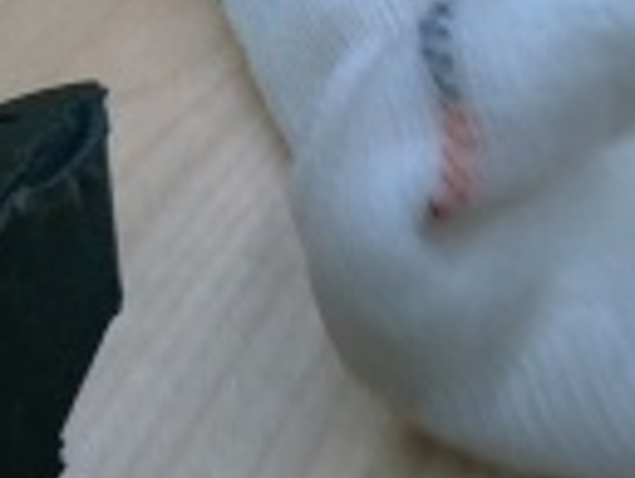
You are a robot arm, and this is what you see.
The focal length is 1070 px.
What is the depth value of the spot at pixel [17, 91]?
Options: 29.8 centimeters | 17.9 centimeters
17.9 centimeters

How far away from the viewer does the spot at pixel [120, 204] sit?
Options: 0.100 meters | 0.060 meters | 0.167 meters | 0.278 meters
0.167 meters

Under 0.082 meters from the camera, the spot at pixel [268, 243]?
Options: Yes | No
No

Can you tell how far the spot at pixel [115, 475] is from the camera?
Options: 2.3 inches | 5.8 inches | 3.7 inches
5.8 inches

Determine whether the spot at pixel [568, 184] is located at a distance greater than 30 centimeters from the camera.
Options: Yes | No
No

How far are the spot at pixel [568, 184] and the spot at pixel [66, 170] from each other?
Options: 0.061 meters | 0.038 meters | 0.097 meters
0.061 meters

